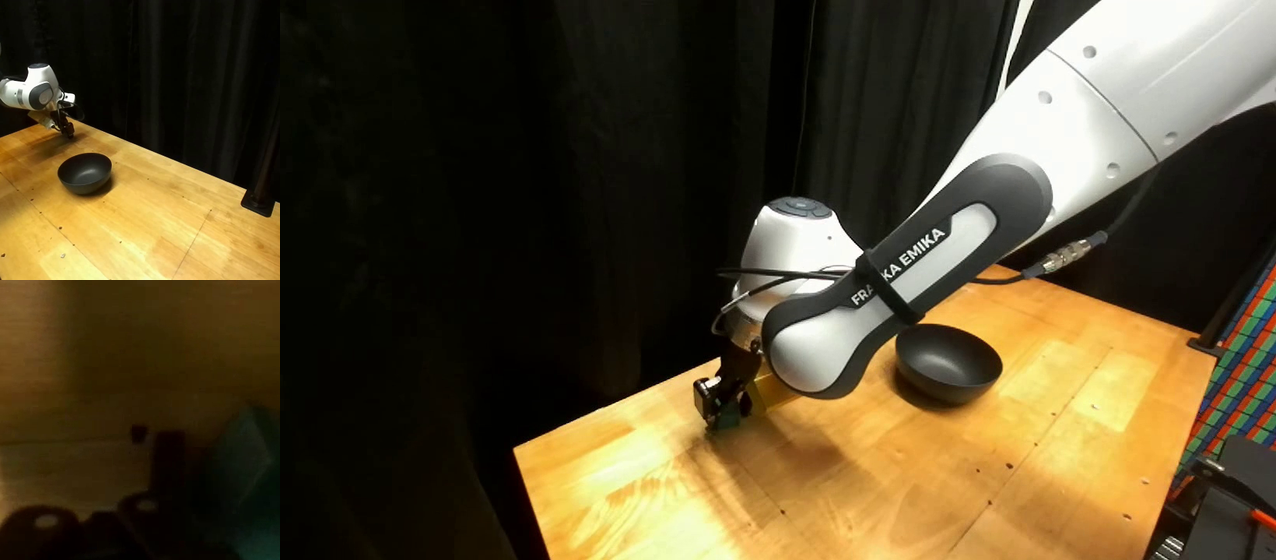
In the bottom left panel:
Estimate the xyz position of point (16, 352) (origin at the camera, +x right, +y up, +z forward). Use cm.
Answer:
(-2.8, 1.5, 14.3)

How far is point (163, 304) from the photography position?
0.14 m

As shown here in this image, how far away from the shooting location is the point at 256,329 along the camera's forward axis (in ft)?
0.47

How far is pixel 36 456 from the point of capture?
0.16 metres

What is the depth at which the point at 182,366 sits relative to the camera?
148 mm

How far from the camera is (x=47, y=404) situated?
0.494ft

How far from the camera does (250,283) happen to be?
0.454 feet

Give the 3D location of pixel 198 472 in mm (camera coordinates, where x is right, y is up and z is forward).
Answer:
(16, -14, 162)

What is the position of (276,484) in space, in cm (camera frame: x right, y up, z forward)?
(3.1, -1.4, 13.5)

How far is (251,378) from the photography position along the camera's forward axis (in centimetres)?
15.2

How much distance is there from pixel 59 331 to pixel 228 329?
0.128 feet

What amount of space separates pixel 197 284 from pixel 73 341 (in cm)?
3.1

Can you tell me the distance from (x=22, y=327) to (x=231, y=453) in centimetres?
5.8

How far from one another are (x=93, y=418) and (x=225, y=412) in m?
0.03

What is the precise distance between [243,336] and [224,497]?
39mm

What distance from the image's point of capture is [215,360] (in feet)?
0.49

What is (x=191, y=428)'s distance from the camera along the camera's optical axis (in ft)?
0.52

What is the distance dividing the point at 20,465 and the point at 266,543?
6.5cm
